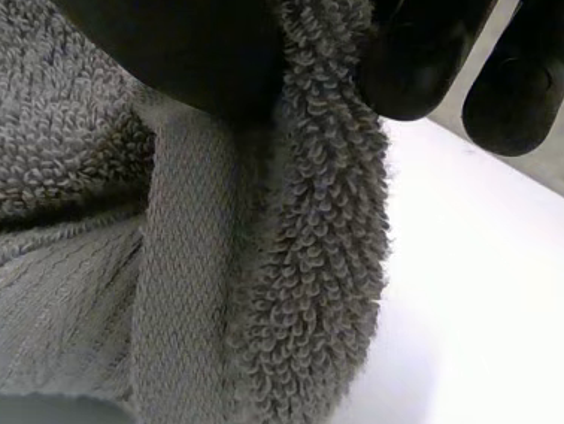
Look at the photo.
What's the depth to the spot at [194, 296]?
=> About 12.3 cm.
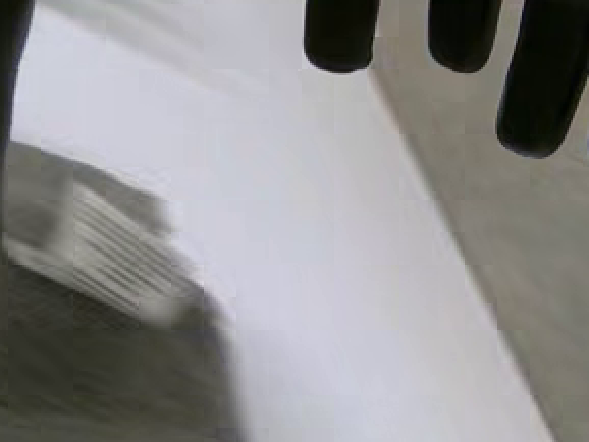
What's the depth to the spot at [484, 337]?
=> About 59.3 cm.
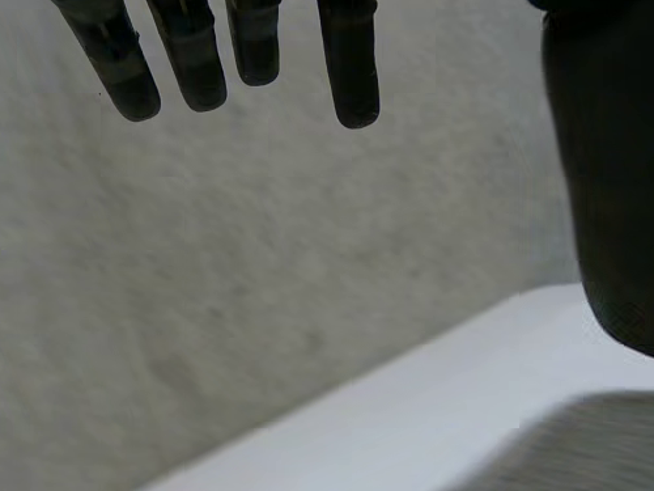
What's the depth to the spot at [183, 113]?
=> About 64.4 cm.
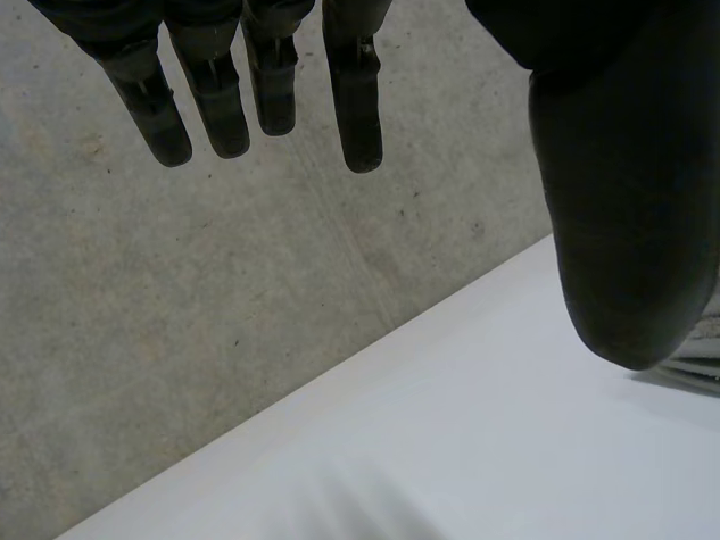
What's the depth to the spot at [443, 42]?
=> About 73.7 cm.
